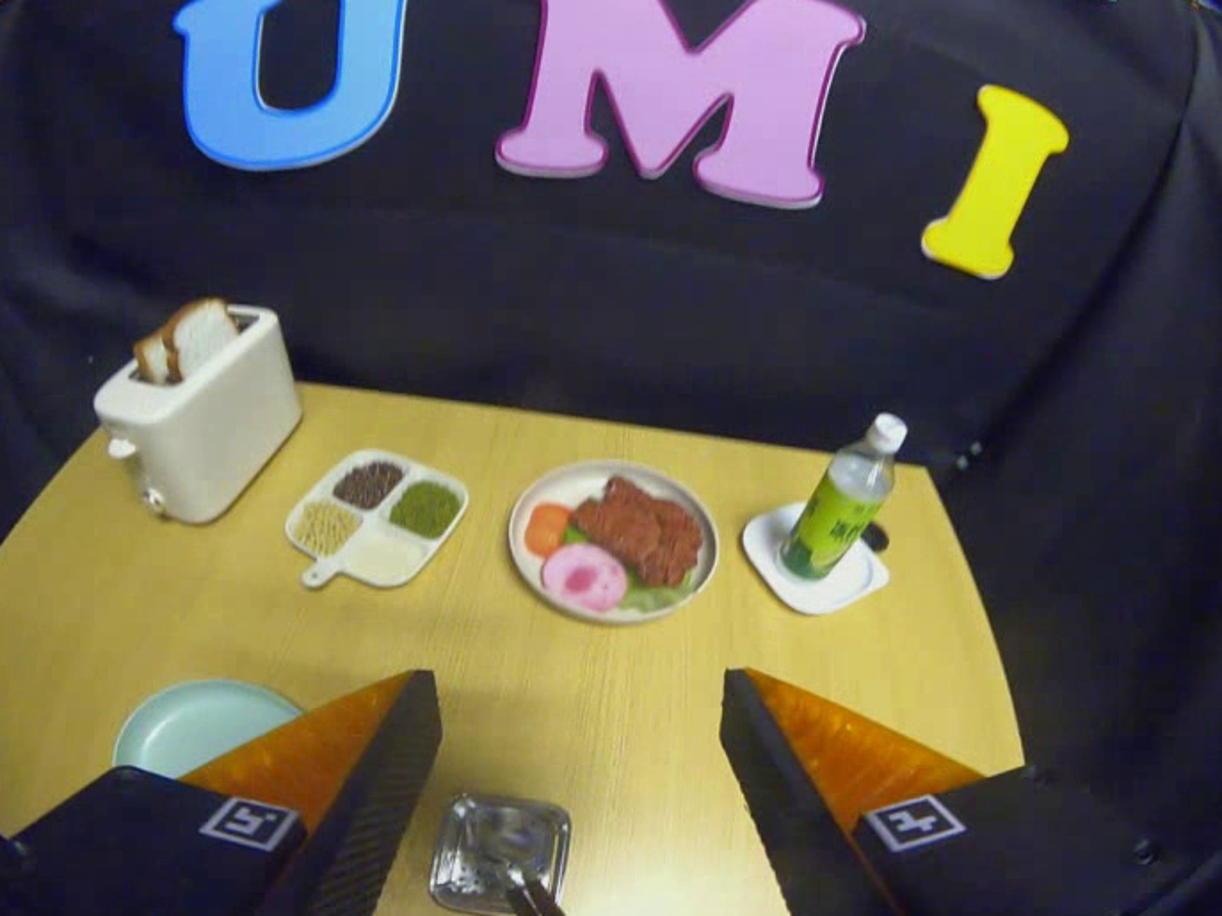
Question: I'm about to grab the food plate located at (x=605, y=594). How wide is it? Reply in plain English.
Answer: That'd be about 19.9 centimeters.

Question: Tell me how far into the scene the toaster located at (x=194, y=434) sits, measured from the camera. Reply in plain English.
Answer: 46.9 centimeters, roughly.

